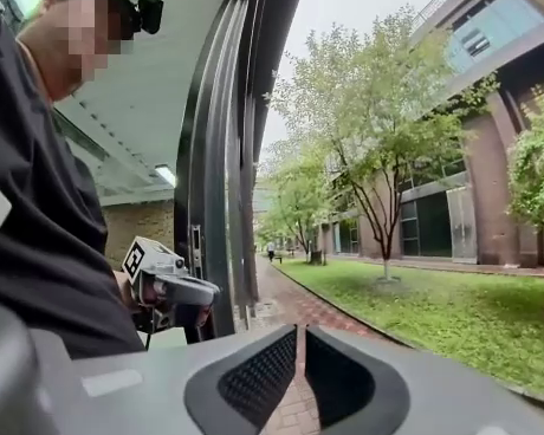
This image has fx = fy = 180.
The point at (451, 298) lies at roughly 6 feet from the camera.
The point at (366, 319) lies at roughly 7 feet from the camera.
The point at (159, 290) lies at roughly 1 foot from the camera.
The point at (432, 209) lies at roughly 17 feet from the camera.
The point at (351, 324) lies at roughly 7 feet from the camera.
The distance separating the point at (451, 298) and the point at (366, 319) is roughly 5 feet.
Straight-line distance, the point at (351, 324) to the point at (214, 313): 8 feet.
